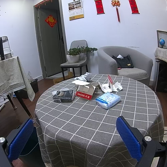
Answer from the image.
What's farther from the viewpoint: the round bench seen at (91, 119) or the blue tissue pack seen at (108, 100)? blue tissue pack
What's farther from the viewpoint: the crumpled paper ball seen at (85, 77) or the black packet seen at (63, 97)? crumpled paper ball
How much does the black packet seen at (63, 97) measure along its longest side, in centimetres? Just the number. 8.0
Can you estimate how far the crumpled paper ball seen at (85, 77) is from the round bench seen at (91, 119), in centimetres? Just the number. 27.0
